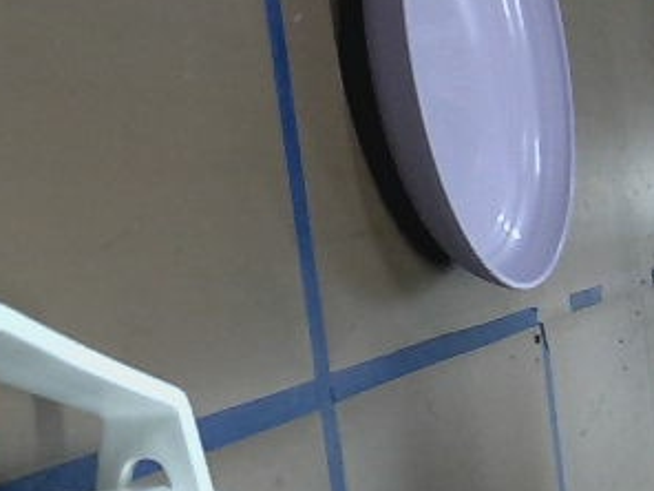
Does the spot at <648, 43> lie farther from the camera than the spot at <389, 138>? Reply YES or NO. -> YES.
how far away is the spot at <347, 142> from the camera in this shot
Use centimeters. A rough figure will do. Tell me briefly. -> 37 centimetres.
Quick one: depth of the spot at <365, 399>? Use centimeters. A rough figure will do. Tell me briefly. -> Depth: 36 centimetres.
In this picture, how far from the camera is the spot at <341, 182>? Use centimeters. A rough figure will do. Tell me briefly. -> Looks like 36 centimetres.
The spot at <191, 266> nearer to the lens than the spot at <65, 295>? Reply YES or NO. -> NO.
